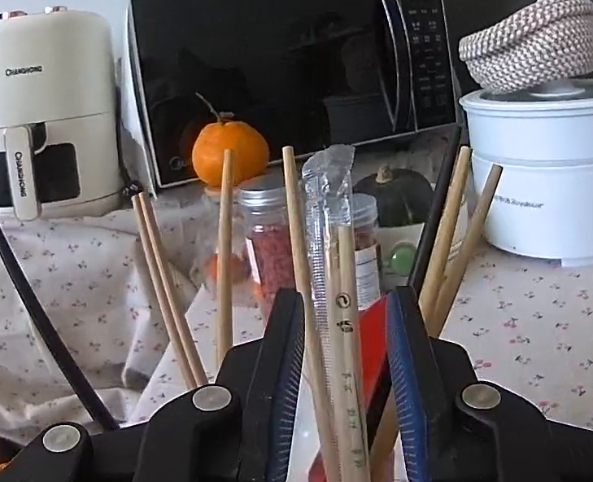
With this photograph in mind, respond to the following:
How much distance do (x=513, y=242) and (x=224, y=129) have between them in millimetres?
332

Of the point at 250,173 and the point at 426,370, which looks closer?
the point at 426,370

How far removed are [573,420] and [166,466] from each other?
0.308 meters

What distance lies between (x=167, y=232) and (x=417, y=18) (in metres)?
0.454

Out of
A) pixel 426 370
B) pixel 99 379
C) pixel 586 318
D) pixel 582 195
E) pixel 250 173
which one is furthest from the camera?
pixel 99 379

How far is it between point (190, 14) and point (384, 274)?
0.381 m

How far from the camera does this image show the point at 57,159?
601 mm

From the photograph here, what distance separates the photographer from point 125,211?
0.642 meters

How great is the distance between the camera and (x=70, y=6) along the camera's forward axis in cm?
78.4

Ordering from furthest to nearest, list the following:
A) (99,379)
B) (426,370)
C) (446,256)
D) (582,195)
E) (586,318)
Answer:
(99,379) > (582,195) > (586,318) > (446,256) > (426,370)

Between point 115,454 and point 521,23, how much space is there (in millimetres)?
517

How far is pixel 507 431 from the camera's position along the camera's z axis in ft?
0.226

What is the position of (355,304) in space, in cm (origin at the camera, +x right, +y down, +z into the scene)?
(1.8, 2.0, 15.5)

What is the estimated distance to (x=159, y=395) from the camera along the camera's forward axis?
400 millimetres

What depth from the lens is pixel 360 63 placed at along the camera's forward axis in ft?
2.114

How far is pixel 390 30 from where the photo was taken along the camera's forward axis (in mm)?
640

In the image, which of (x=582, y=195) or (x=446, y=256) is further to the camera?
(x=582, y=195)

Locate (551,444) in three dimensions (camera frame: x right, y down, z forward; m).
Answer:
(0.037, 0.032, 0.065)

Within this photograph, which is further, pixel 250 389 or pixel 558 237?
pixel 558 237

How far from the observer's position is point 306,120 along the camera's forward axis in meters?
0.646

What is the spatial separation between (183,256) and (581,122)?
0.506m

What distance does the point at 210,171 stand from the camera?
0.514 meters

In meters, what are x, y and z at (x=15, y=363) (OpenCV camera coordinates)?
(-0.376, 0.172, 0.581)
